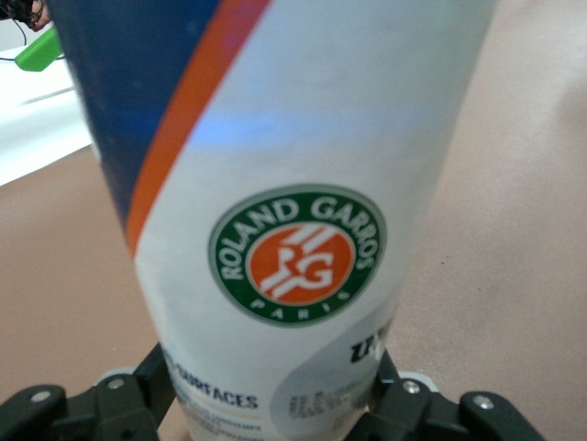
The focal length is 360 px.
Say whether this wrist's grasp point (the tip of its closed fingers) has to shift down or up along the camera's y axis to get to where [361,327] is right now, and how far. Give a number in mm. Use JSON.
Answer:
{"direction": "up", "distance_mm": 38}

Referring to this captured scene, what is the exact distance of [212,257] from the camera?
0.216 feet

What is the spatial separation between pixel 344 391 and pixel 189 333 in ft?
0.156

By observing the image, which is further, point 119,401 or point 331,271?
point 119,401

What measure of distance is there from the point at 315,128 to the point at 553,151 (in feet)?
1.240

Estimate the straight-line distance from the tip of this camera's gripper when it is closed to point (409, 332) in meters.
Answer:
0.084

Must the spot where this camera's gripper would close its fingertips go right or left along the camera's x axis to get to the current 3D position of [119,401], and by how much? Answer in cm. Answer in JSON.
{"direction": "left", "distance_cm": 4.0}

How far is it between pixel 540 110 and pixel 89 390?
487mm

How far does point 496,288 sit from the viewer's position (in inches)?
8.73

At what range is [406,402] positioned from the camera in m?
0.103

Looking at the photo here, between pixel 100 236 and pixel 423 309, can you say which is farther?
pixel 100 236

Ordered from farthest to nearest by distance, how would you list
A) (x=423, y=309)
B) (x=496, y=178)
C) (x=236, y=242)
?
(x=496, y=178) > (x=423, y=309) > (x=236, y=242)

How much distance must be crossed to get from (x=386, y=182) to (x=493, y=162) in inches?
12.54

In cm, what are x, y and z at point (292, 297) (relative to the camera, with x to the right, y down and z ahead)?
(-0.1, 1.5, 7.2)

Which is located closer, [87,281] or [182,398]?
[182,398]

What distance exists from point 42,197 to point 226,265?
34.9 cm

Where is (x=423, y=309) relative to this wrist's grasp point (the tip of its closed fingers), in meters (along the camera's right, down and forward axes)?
(0.087, -0.011, 0.050)

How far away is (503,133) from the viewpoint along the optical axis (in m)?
0.368

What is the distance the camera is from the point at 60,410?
0.334 feet

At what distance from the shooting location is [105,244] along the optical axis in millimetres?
275

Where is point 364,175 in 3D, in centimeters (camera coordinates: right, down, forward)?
(1.2, -0.8, 6.0)

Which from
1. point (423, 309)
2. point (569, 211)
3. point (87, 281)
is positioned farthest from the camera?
point (569, 211)

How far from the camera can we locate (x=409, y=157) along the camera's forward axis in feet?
0.206

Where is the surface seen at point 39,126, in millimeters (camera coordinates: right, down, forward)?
(-339, -130, 466)

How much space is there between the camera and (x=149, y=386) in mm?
118

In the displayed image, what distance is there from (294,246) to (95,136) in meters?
0.040

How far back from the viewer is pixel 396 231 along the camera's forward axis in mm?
73
